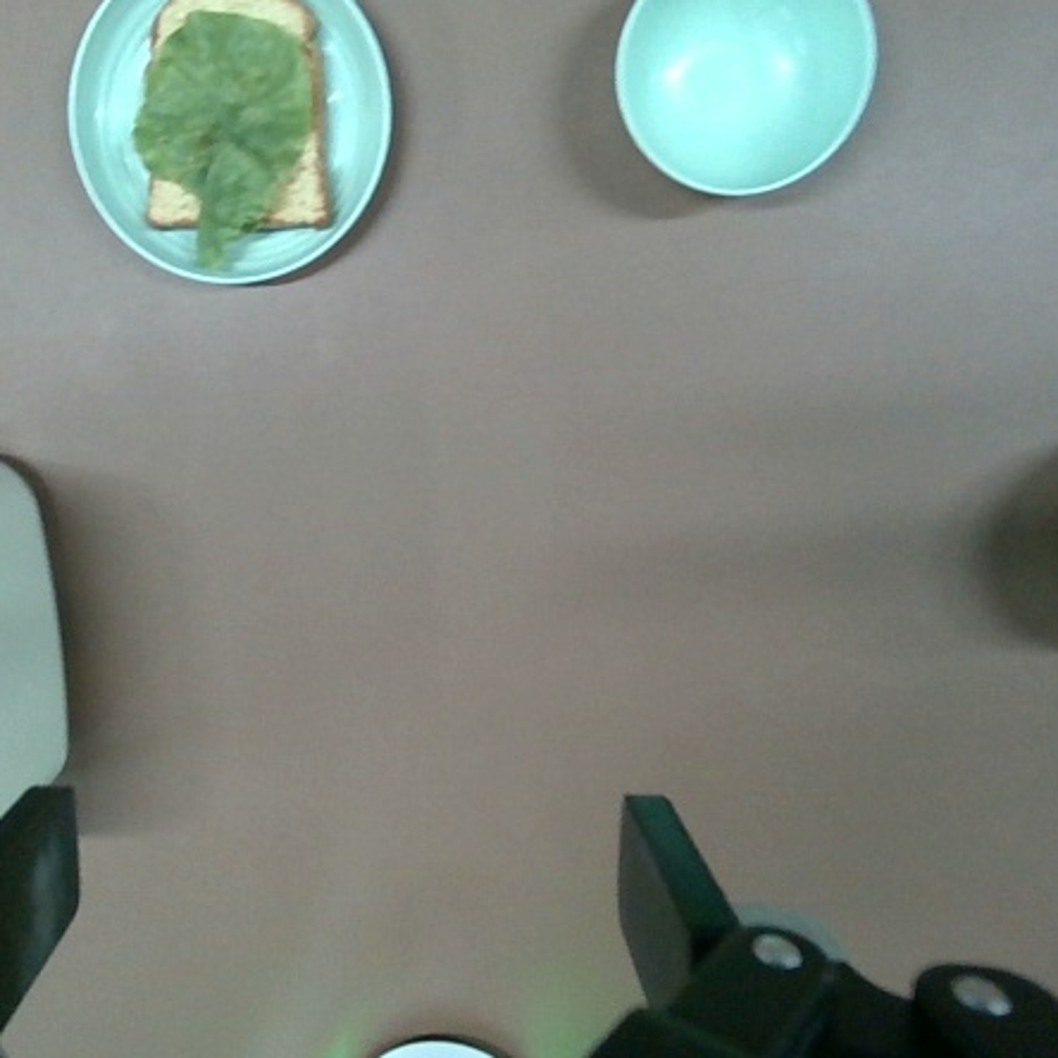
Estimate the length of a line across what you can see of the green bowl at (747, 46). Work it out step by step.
Physical span ≈ 13.8 cm
Opposite edges: (615, 61), (875, 61)
Span in the image = 875 − 615 = 260 px
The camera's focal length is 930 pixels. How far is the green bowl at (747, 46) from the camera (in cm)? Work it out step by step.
Depth = focal length × physical span ÷ span in the image = 930 × 13.8 ÷ 260 = 49.4 cm
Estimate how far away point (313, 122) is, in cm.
55.4
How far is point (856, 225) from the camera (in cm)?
55.7
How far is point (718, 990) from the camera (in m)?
0.098
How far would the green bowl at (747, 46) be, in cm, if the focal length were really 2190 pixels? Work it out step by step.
Depth = focal length × physical span ÷ span in the image = 2190 × 13.8 ÷ 260 = 116.2 cm
